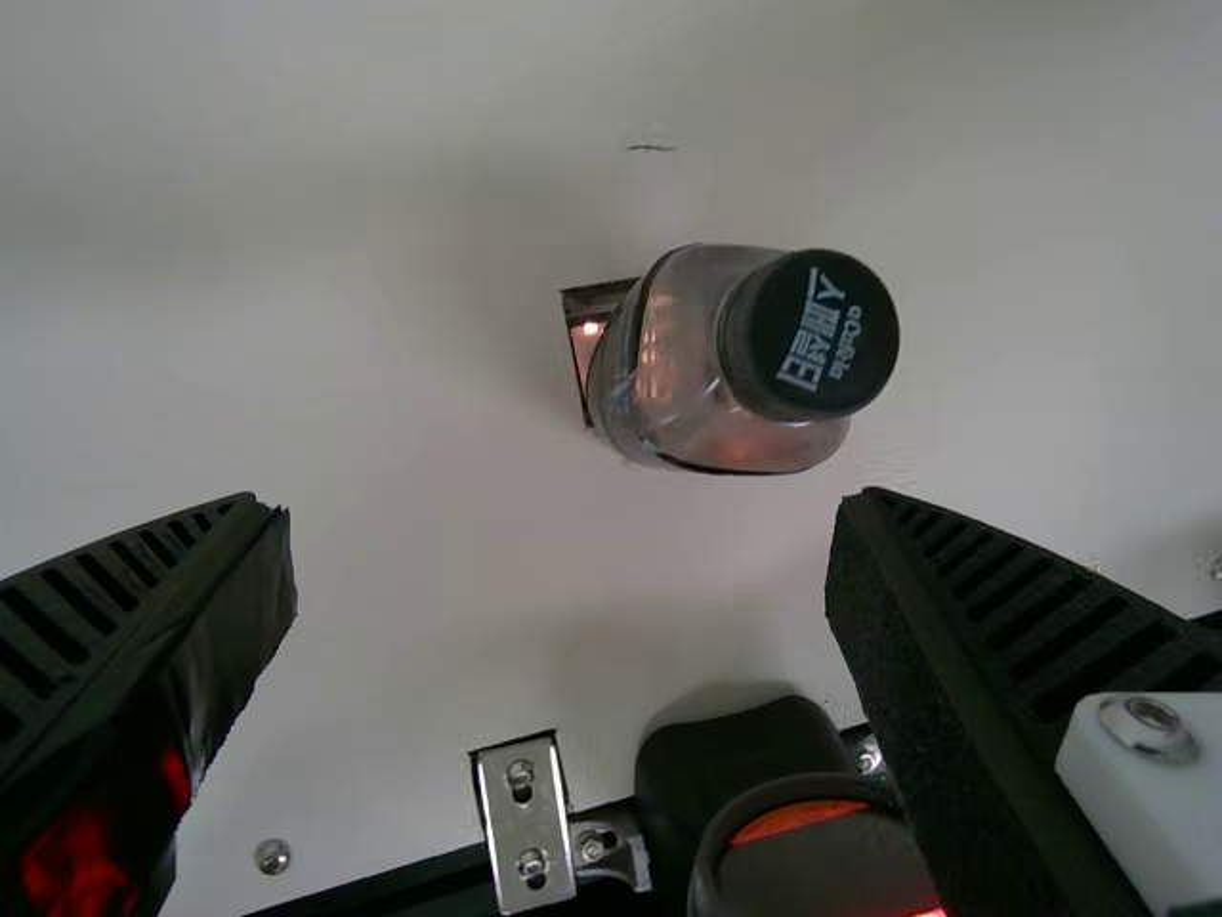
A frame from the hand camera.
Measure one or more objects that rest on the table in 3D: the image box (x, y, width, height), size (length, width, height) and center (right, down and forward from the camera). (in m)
- clear bottle: [588, 245, 311, 229]; [0.062, 0.060, 0.164]; [0.022, -0.028, 0.248] m

